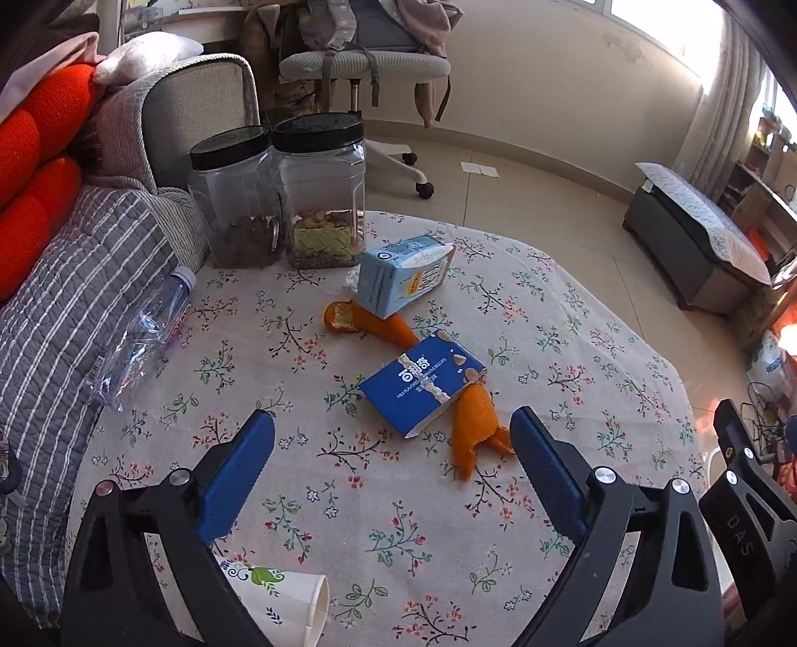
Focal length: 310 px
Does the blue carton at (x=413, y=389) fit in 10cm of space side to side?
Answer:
Yes
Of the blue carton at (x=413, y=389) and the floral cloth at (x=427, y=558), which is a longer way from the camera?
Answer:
The blue carton is further.
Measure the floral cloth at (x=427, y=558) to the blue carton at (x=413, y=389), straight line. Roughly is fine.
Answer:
Straight line: 13cm.
